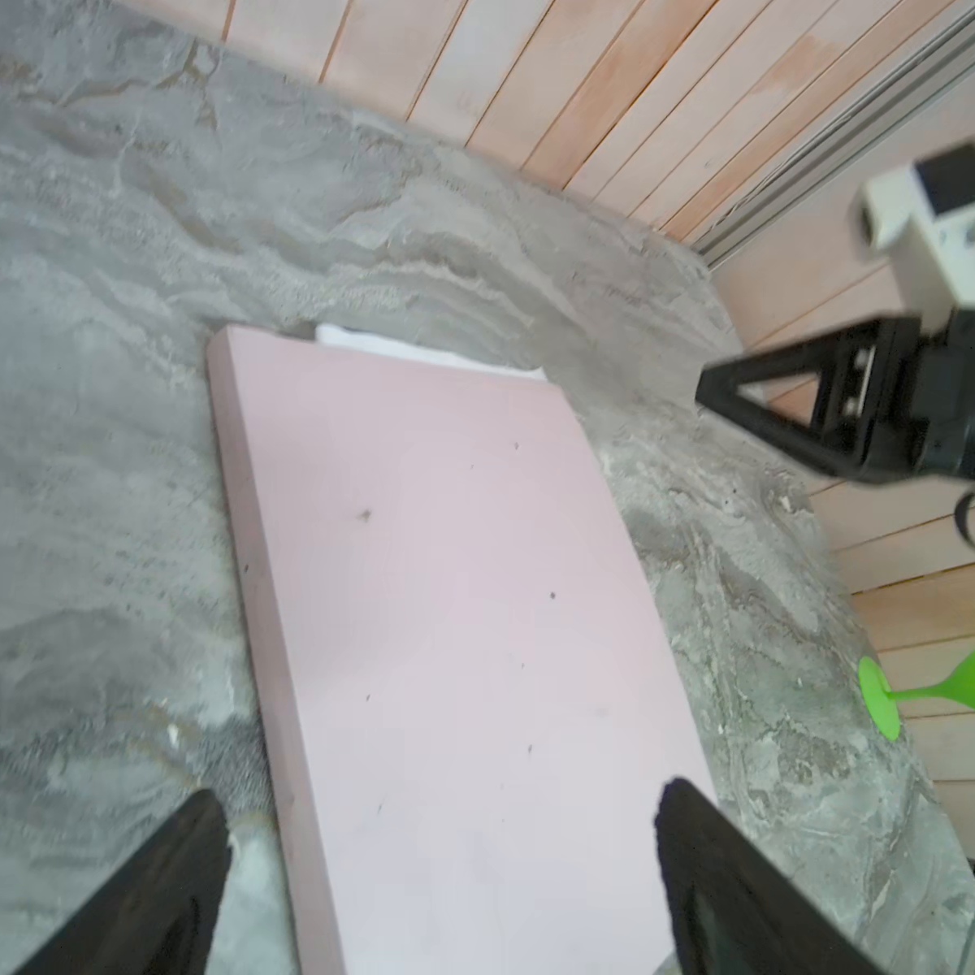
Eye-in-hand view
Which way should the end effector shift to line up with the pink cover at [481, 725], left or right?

right

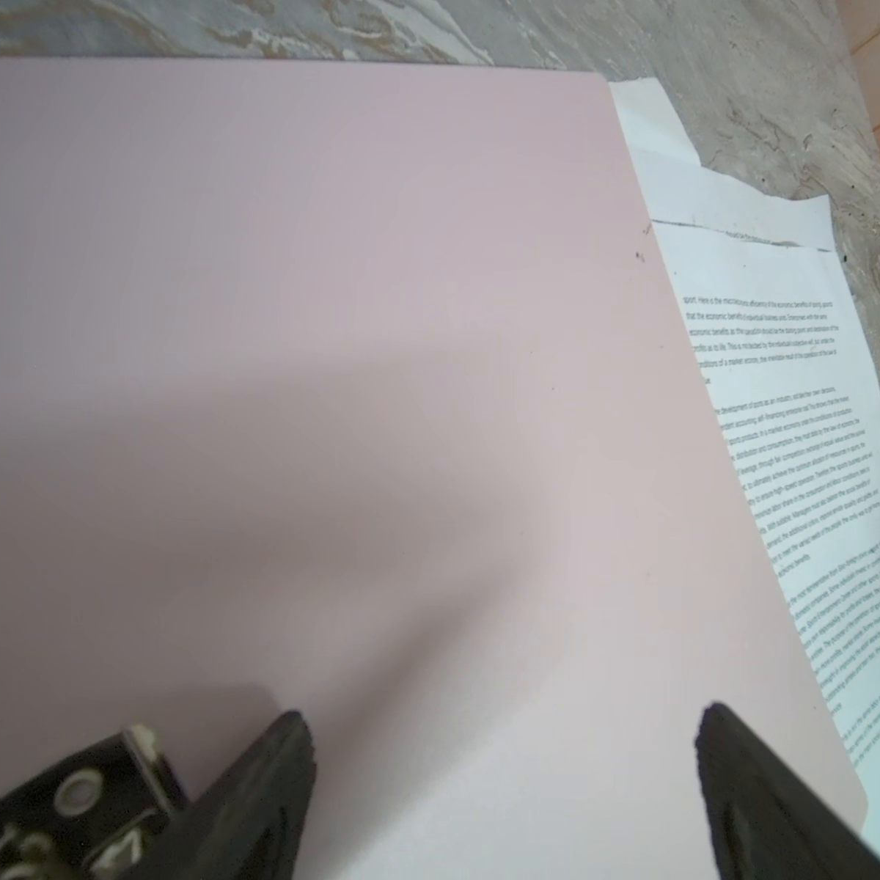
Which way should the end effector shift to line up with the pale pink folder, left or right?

left

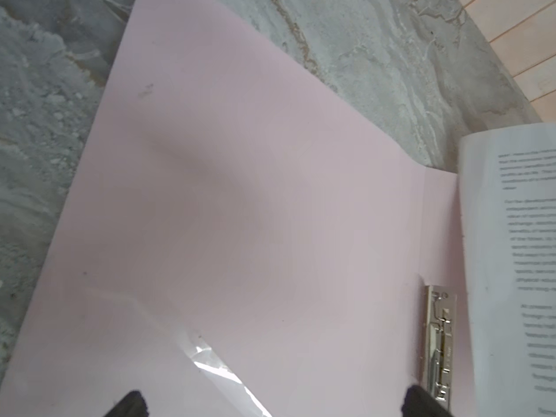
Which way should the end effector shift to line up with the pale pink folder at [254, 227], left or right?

left

